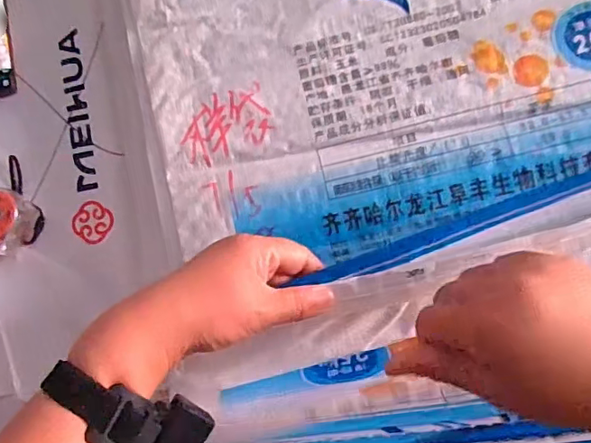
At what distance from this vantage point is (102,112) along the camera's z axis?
1.754 feet

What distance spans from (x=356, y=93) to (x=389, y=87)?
0.028 m

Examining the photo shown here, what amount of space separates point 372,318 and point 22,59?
45.3 cm

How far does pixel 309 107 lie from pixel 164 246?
179 millimetres

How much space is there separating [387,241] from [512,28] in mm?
207

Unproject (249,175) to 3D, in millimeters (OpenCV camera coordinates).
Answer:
(-43, -39, 474)

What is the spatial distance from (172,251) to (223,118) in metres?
0.128

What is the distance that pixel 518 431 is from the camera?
1.171ft

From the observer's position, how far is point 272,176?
474 millimetres

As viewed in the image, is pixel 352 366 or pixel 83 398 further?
pixel 352 366

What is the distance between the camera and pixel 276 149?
1.571 feet

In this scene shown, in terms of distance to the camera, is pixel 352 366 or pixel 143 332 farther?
pixel 352 366

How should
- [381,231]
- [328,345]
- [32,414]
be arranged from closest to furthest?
[32,414] → [328,345] → [381,231]

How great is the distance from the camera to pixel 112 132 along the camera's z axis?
1.725 feet

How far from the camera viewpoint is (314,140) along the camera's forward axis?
480 millimetres

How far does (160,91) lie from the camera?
49.4 cm

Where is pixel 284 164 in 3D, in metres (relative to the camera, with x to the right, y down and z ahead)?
(-0.012, -0.048, 0.476)

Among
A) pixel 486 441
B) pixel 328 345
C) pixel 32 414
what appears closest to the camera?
pixel 32 414

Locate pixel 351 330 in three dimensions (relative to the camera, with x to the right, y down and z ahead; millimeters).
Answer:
(40, 82, 394)

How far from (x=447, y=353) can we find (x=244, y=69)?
0.314 metres

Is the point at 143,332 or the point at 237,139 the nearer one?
the point at 143,332

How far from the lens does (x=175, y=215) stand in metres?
0.473

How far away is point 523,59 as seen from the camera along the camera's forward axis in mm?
489
